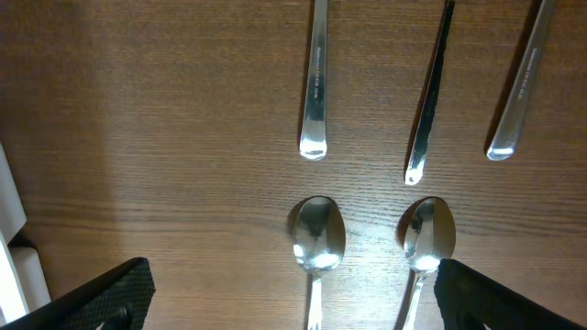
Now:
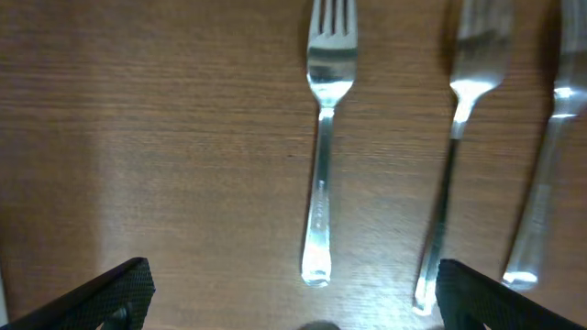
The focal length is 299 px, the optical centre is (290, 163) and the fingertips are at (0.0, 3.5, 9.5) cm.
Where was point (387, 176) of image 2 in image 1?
[383, 44]
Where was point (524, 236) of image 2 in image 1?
[509, 105]
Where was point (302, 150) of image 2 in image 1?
[298, 17]
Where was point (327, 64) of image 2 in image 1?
out of view
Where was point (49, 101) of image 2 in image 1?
out of view
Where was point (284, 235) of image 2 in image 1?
[283, 109]
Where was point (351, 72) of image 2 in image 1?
out of view
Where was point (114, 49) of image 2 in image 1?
out of view
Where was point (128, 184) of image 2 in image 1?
[124, 59]
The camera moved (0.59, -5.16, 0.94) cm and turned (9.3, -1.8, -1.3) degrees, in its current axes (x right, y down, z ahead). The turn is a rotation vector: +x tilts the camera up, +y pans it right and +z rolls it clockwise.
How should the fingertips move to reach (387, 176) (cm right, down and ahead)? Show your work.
Same point in image 1: (383, 44)
Lens distortion: small
Corrected for the turn = (383, 44) rotated by (-9.3, 1.8, 1.3) degrees = (391, 98)
Shift in y = 98 - 176 = -78 px
Pixels from centre = 98 - 163 = -65 px
Depth = (focal length * move down - pixels from centre * move ahead) / shift = (299 * (-5.16) - (-65) * 0.94) / (-78) = (-1542.84 - (-61.1)) / (-78) = -1481.74 / (-78) = 19.0 cm
Right of the camera = (x - centre x) * depth / focal length = (387 - 290) * 19.0 / 299 = 6.2 cm
Down from the camera = (y - centre y) * depth / focal length = (176 - 163) * 19.0 / 299 = 0.8 cm
Offset = (right, down, depth) - fingertips = (6.2, 0.8, 19.0) - (0.0, 3.5, 9.5) = (6.2, -2.7, 9.5) cm
Would the fingertips close on that exact spot? no
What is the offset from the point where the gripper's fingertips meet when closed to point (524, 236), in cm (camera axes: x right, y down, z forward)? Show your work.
Same point in image 1: (509, 105)
Lens distortion: small
Corrected for the turn = (509, 105) rotated by (-9.3, 1.8, 1.3) degrees = (521, 159)
Shift in y = 159 - 236 = -77 px
Pixels from centre = 159 - 163 = -4 px
Depth = (focal length * move down - pixels from centre * move ahead) / shift = (299 * (-5.16) - (-4) * 0.94) / (-77) = (-1542.84 - (-3.76)) / (-77) = -1539.08 / (-77) = 20.0 cm
Right of the camera = (x - centre x) * depth / focal length = (524 - 290) * 20.0 / 299 = 15.7 cm
Down from the camera = (y - centre y) * depth / focal length = (236 - 163) * 20.0 / 299 = 4.9 cm
Offset = (right, down, depth) - fingertips = (15.7, 4.9, 20.0) - (0.0, 3.5, 9.5) = (15.7, 1.4, 10.5) cm
Would the fingertips close on that exact spot? no
